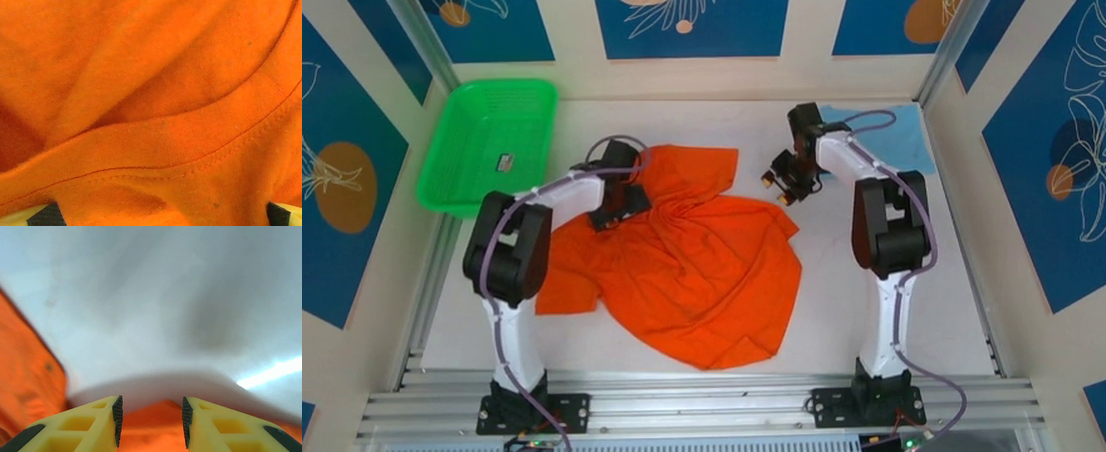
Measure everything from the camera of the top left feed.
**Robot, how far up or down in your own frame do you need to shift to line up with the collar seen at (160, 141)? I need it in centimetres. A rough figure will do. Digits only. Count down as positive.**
-2

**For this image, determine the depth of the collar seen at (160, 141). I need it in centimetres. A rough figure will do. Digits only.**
10

